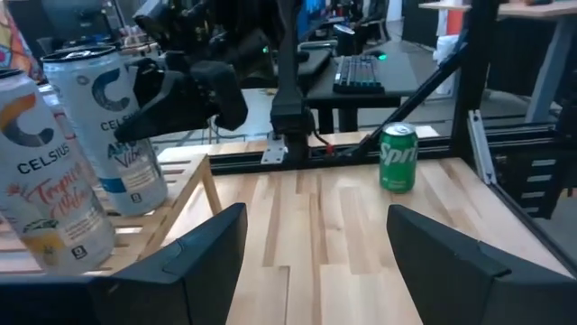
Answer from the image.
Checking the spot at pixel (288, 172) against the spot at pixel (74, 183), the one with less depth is the spot at pixel (74, 183).
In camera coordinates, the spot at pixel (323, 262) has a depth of 437 millimeters.
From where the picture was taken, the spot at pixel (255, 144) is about 808 millimeters away.
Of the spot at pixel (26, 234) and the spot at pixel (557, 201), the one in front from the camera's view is the spot at pixel (26, 234).
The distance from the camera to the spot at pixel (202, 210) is 580 millimeters.
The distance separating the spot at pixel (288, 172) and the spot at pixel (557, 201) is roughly 641 millimeters.
